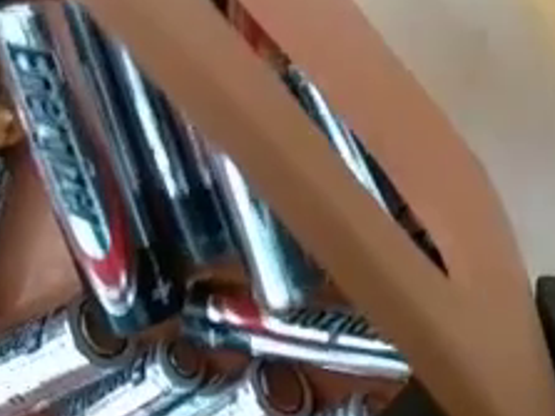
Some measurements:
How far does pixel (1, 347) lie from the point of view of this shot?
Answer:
18.6 centimetres
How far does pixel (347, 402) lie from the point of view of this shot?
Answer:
16.5 centimetres
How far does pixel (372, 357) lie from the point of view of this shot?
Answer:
15.8 centimetres
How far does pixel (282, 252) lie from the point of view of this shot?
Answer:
15.6 centimetres
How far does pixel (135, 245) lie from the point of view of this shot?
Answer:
16.7 centimetres
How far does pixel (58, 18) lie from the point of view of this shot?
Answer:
15.7 centimetres
